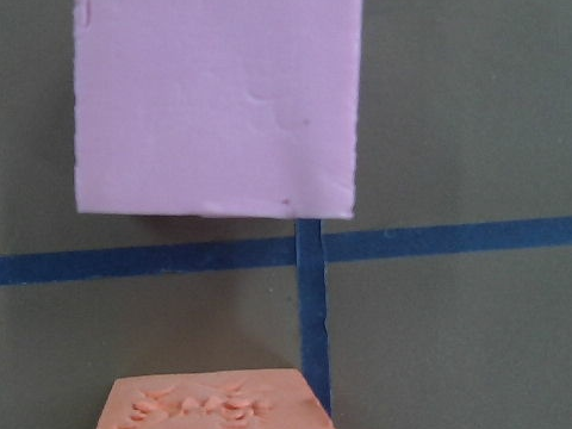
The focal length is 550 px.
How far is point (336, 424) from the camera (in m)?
0.191
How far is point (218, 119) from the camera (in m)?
0.121
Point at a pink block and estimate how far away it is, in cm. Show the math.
Position in the image: (219, 53)
Edges: (75, 82), (356, 82)
Size in the image = 356 - 75 = 281 px
Real size ~ 6.1 cm
Distance from the camera = focal length * real size / size in the image = 550 * 6.1 / 281 = 11.9 cm
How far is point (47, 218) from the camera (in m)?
0.180
